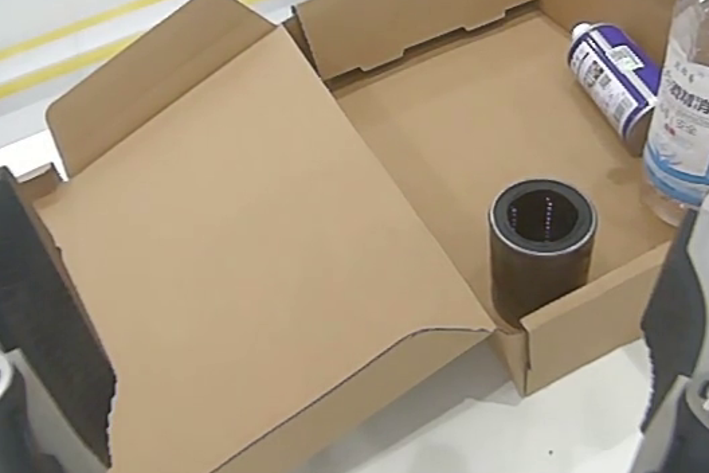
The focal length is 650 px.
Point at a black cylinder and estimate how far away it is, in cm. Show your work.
Location: (541, 221)
Endpoints: (490, 253), (590, 249)
Apparent size = √((590 − 490)² + (253 − 249)²) = 100 px
Actual size ≈ 4.7 cm
Distance from the camera = focal length × actual size ÷ apparent size = 650 × 4.7 ÷ 100 = 30.6 cm
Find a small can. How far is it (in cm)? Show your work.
Location: (607, 62)
Endpoints: (593, 99), (647, 58)
Apparent size = √((647 − 593)² + (99 − 58)²) = 68 px
Actual size ≈ 4.3 cm
Distance from the camera = focal length × actual size ÷ apparent size = 650 × 4.3 ÷ 68 = 41.1 cm
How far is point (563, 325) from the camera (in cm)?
28.6
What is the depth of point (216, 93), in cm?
47.6
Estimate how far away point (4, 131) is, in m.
2.083
